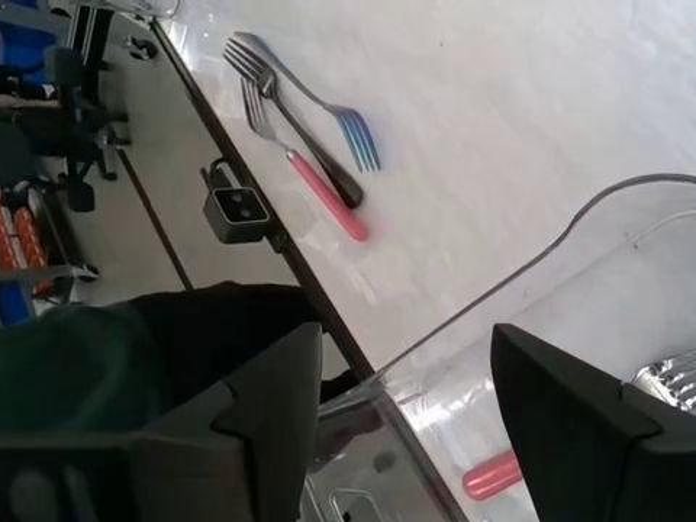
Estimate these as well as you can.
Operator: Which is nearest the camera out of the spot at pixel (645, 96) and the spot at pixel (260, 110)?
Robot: the spot at pixel (645, 96)
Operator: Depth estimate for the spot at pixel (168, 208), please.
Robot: 232.7 cm
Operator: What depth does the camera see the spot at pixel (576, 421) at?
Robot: 6.9 cm
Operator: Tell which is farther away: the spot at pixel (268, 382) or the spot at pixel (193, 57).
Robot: the spot at pixel (193, 57)
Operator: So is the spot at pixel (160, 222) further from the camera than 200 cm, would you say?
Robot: yep
